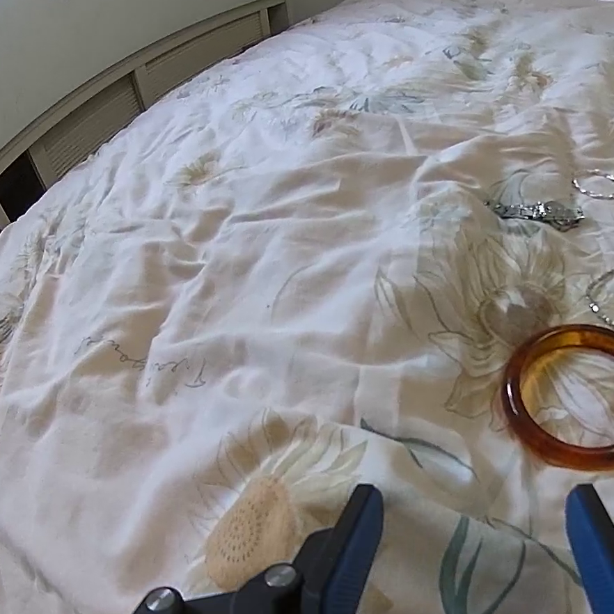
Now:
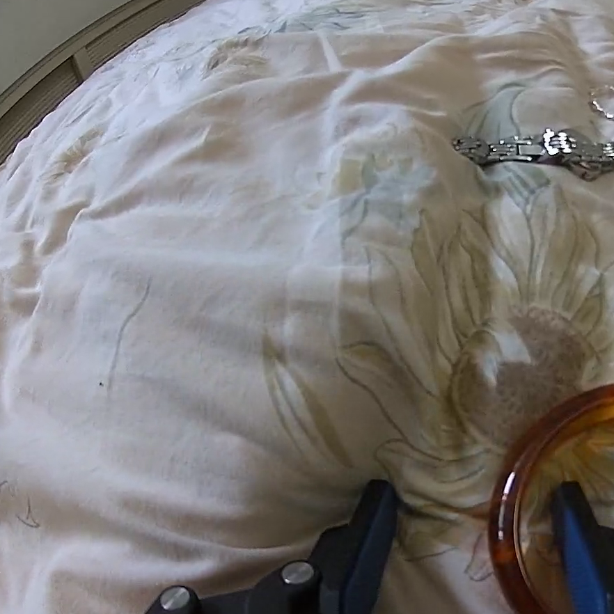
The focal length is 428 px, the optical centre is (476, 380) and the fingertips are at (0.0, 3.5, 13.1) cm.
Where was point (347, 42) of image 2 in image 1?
[417, 128]
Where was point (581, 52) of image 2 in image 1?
[572, 142]
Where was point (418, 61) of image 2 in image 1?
[464, 154]
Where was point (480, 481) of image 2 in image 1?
[493, 358]
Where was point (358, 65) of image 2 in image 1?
[425, 147]
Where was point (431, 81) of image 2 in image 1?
[472, 168]
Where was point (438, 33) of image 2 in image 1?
[476, 126]
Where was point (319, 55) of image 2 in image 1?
[398, 136]
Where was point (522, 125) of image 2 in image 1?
[525, 198]
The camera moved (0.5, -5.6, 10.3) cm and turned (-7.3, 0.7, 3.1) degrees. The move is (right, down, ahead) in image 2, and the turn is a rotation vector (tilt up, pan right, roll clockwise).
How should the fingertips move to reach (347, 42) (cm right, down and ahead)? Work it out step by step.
In image 1: (417, 128)
Lens distortion: too large to triangulate
Estimated depth ~ 16.6 cm
Right of the camera ~ -6.9 cm
Down from the camera ~ -17.9 cm
From the fingertips = (right, down, depth) - fingertips = (-6.9, -17.9, 16.6) - (0.0, 3.5, 13.1) = (-6.9, -21.4, 3.5) cm
Between the fingers? no
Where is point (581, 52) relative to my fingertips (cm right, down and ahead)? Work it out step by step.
In image 1: (572, 142)
Lens distortion: too large to triangulate
Estimated depth ~ 18.2 cm
Right of the camera ~ 5.9 cm
Down from the camera ~ -18.4 cm
From the fingertips = (right, down, depth) - fingertips = (5.9, -18.4, 18.2) - (0.0, 3.5, 13.1) = (5.9, -21.9, 5.1) cm
Between the fingers? no
